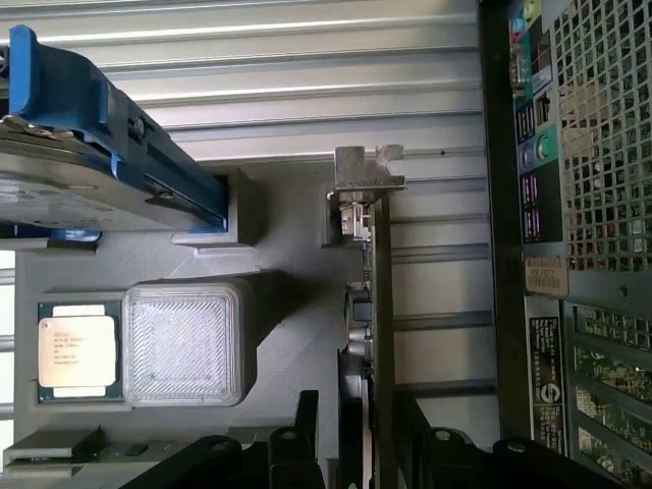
Input: Find a processor chip. Give the pixel, then the depth in centimetres.
Output: [79, 351], 21.5 cm
Input: Hey, which is nearer the camera, the point at [561, 186] or the point at [634, 297]? Answer in a sentence.
Output: Of the point at [561, 186] and the point at [634, 297], the shallower in depth is the point at [634, 297].
